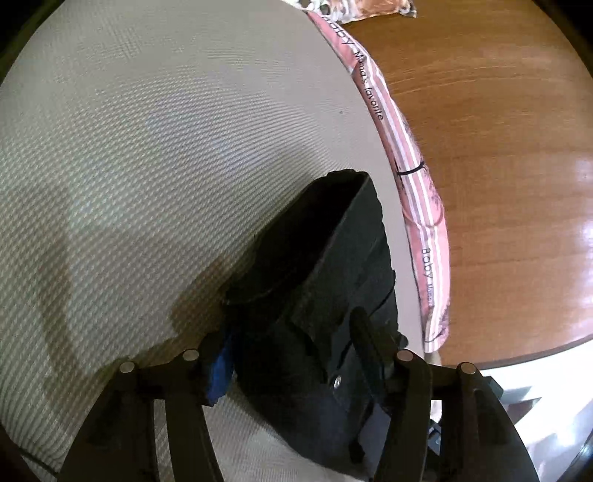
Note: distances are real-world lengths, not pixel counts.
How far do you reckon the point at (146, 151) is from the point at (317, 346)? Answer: 5.0 inches
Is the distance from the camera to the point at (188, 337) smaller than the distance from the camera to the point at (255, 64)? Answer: yep
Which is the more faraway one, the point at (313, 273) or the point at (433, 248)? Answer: the point at (433, 248)
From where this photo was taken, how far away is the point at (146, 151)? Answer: 3.2 inches
